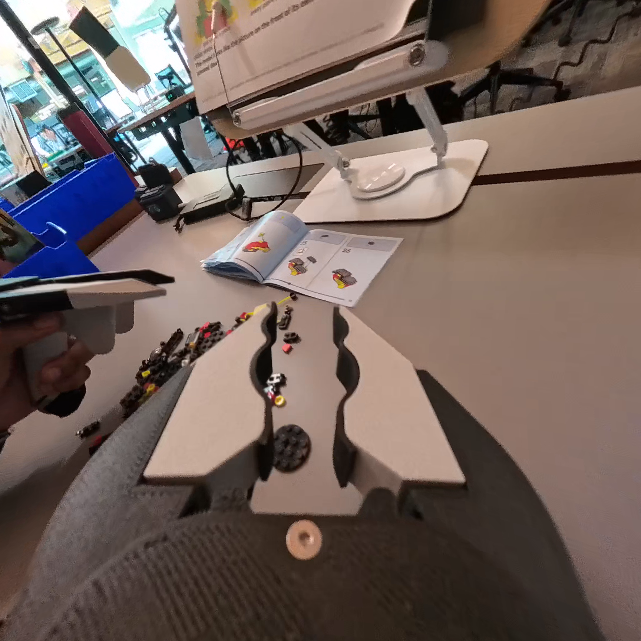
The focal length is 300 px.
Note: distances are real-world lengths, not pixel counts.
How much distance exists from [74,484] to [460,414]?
9.0 centimetres

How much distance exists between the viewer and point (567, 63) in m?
2.096

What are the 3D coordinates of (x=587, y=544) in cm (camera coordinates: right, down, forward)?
(11.6, 9.9, 13.2)

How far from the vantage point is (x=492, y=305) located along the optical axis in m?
0.232

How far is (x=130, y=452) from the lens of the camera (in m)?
0.064

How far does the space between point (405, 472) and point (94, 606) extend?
0.186 ft

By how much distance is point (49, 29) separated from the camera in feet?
11.303

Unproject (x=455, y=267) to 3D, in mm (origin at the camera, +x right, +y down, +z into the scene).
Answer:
(117, -45, 271)

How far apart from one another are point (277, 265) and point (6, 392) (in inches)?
11.06

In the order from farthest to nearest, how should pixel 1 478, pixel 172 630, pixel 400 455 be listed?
pixel 1 478, pixel 400 455, pixel 172 630

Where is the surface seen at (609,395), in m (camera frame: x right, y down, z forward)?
(0.156, 0.042, 0.168)

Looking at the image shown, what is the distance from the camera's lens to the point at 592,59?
204.0cm

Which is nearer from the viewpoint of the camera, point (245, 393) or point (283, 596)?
point (283, 596)

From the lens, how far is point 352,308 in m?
0.280

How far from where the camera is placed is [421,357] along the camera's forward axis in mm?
221

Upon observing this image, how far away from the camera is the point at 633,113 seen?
330 millimetres

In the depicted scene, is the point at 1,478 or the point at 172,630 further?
the point at 1,478

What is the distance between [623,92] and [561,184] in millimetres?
180

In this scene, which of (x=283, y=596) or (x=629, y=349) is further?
(x=629, y=349)

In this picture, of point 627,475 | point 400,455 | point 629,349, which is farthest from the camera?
point 629,349

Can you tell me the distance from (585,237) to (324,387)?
233 mm

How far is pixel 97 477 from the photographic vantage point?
2.32 inches

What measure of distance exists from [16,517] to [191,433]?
33.5cm
